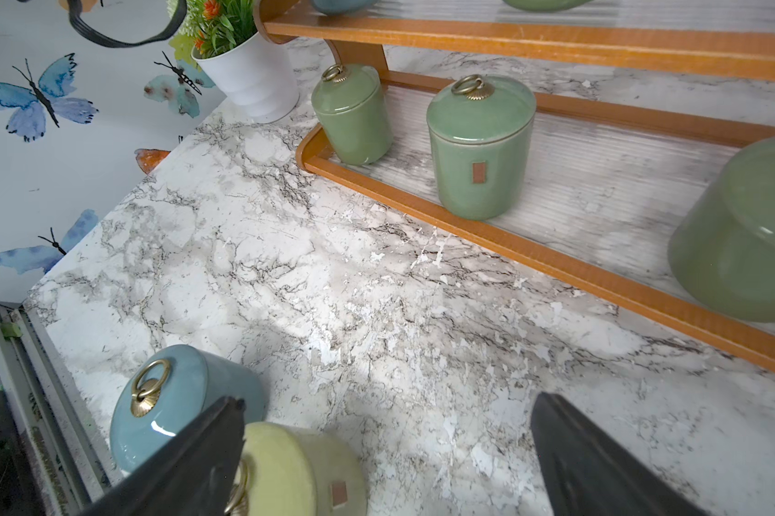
<question>In the tool frame, what's the up-or-down component of the offset to the sage green canister at (744, 244) from the tool axis?</question>
<answer>Up 1.4 centimeters</answer>
<question>left or right of the jaws: the blue canister at (183, 377)</question>
<answer>Left</answer>
<question>Project the fingertip-to-sage green canister at (744, 244) vector onto the approach axis: how long is it?</question>
<answer>Approximately 8.1 centimeters</answer>
<question>How much approach distance remains between the fingertips and the blue canister at (183, 377)?</question>
<answer>Approximately 8.4 centimeters</answer>
<question>sideways offset the sage green canister at (744, 244) vs gripper</question>
<answer>Right 18.7 centimeters</answer>
